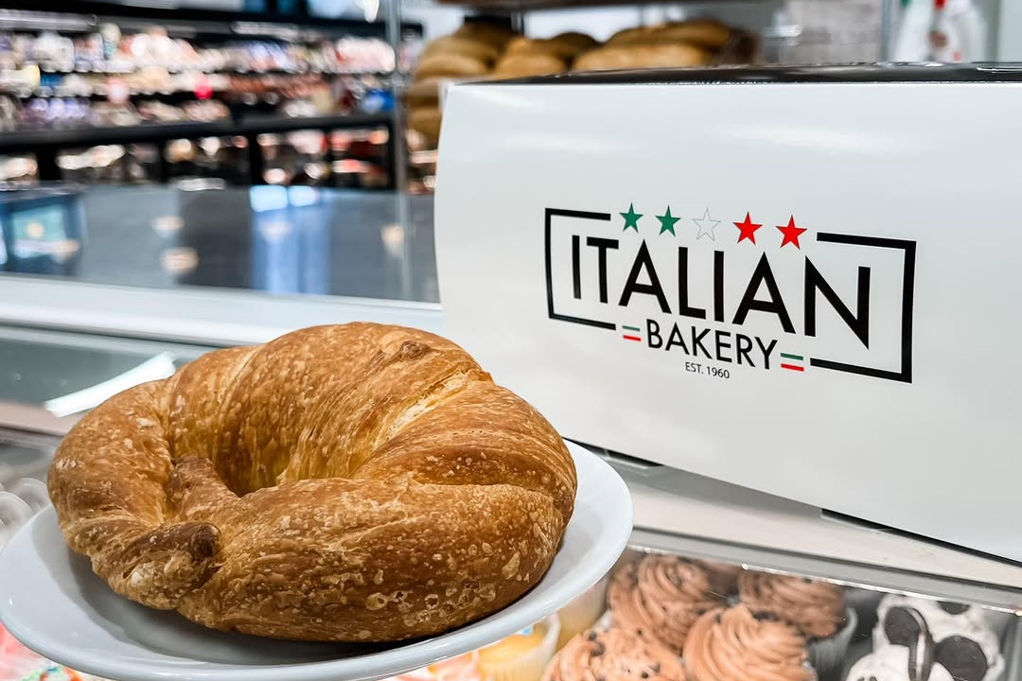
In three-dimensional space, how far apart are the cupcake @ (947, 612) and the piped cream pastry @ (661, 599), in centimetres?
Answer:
My estimate is 14.3 cm.
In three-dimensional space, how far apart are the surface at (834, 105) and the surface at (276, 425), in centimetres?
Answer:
My estimate is 32.9 cm.
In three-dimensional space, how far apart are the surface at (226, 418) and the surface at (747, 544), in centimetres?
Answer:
My estimate is 28.7 cm.
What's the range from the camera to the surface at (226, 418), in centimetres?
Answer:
72.0 cm from the camera.
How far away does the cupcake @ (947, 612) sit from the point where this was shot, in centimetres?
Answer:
Its depth is about 73.3 cm.
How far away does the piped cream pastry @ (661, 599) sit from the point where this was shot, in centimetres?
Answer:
About 77.5 cm from the camera.
